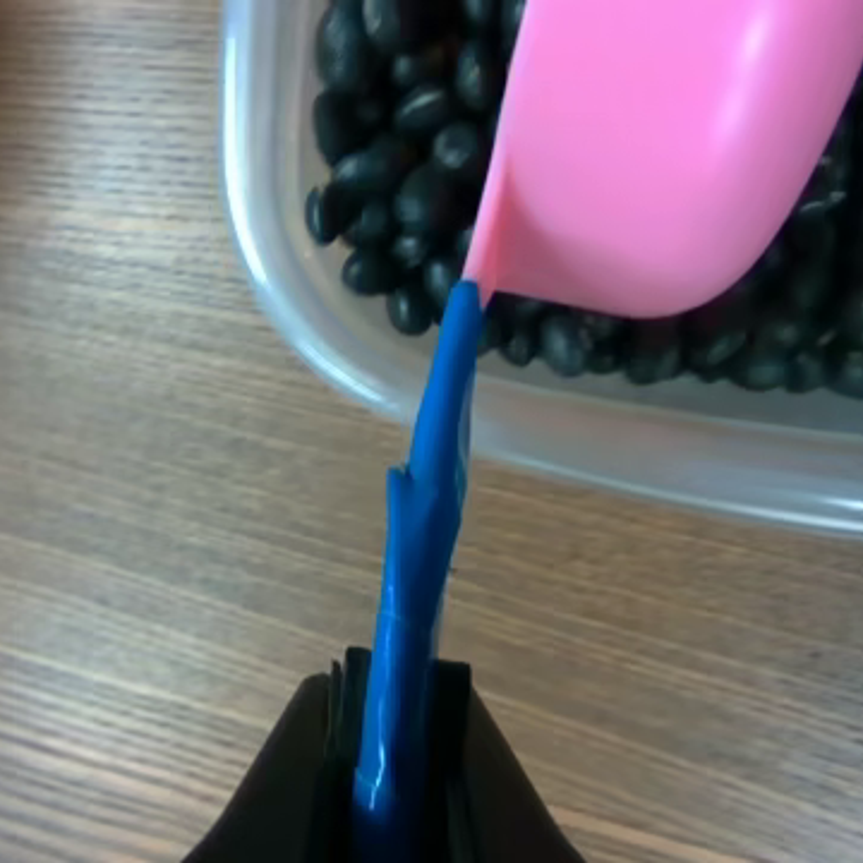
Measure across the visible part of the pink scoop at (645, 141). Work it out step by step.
Actual span ≈ 4.3 cm
Edges: (501, 119), (814, 167)
Apparent span = √((814 − 501)² + (167 − 119)²) = 317 px
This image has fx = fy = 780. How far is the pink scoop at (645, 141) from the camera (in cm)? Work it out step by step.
Depth = focal length × actual span ÷ apparent span = 780 × 4.3 ÷ 317 = 10.6 cm
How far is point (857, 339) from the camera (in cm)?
12.2
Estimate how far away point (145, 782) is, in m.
0.23
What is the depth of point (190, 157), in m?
0.19
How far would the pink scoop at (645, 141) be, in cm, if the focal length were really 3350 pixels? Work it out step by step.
Depth = focal length × actual span ÷ apparent span = 3350 × 4.3 ÷ 317 = 45.4 cm
